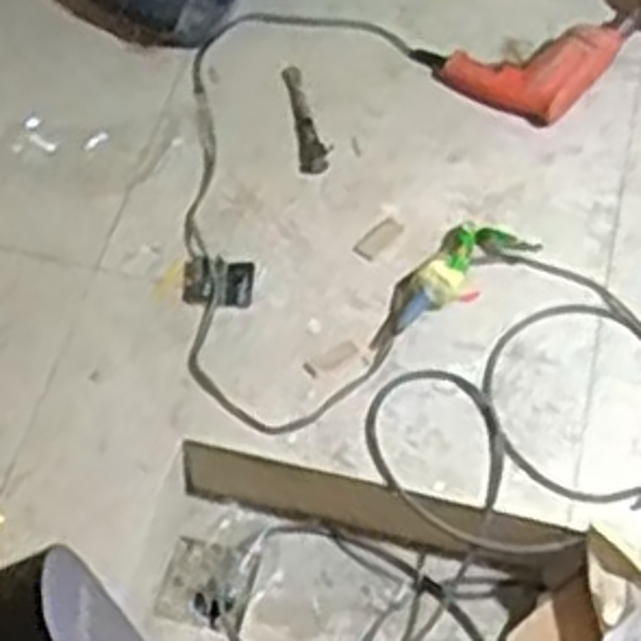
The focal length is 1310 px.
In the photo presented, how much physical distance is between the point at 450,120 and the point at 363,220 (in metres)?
0.19

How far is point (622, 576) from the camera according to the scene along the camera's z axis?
1.32 m

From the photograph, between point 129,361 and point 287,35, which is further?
point 287,35

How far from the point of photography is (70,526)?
1.45m

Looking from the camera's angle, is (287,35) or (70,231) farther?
(287,35)

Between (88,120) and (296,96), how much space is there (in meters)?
0.27

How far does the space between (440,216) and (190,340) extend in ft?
1.16

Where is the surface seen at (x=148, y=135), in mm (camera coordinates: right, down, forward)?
(-219, -235, 1664)

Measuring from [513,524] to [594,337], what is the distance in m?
0.25

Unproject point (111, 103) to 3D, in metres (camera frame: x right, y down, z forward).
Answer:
(-0.274, -0.285, 1.713)

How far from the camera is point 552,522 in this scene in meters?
1.40

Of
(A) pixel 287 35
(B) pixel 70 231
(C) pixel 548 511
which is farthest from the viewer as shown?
(A) pixel 287 35

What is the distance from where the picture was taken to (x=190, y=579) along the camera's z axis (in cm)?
151.5

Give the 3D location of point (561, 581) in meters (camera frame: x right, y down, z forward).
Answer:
(0.266, 0.287, 1.461)

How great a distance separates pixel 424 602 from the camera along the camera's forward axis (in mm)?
1476

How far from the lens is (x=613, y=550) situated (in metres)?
1.32

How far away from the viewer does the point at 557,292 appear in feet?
5.09

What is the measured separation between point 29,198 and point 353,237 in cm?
41.0

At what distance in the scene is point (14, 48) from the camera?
1.81 metres

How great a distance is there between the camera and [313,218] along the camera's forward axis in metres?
1.61

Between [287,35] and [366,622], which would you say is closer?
[366,622]

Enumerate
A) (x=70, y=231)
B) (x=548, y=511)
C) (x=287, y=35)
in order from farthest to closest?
1. (x=287, y=35)
2. (x=70, y=231)
3. (x=548, y=511)

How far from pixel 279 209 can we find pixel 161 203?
0.481 feet
